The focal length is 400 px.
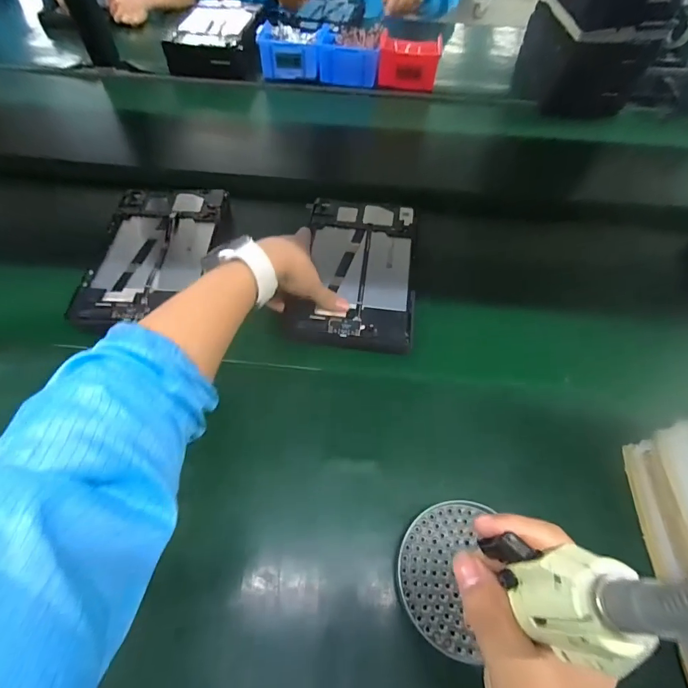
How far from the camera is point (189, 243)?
534mm

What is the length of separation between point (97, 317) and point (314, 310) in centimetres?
25.0

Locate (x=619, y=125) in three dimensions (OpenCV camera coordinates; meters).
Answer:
(0.530, -0.419, 0.760)

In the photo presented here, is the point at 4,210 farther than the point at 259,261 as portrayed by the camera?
Yes

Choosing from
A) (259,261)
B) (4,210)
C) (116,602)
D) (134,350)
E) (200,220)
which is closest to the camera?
(116,602)

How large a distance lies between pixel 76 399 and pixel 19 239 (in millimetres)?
1077

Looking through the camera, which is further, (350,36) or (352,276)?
(350,36)

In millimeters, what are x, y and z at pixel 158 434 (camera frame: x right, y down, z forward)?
(-113, 55, 242)

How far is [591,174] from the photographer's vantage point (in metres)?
0.920

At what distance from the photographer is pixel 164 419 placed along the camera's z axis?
25.1 centimetres

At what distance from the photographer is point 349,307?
1.556 ft

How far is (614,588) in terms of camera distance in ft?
0.458

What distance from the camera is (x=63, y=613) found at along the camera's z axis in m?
0.167

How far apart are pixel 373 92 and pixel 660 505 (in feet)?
2.714

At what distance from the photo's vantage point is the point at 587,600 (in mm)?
143

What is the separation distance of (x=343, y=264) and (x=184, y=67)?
0.621 m

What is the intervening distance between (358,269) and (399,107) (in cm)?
54.0

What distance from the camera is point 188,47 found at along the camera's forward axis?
763 millimetres

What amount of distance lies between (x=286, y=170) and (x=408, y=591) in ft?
3.290

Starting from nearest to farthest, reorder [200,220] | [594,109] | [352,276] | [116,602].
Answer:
[116,602] < [352,276] < [200,220] < [594,109]

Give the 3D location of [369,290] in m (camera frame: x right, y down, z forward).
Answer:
(0.032, -0.067, 0.489)

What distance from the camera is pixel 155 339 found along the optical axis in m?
0.265
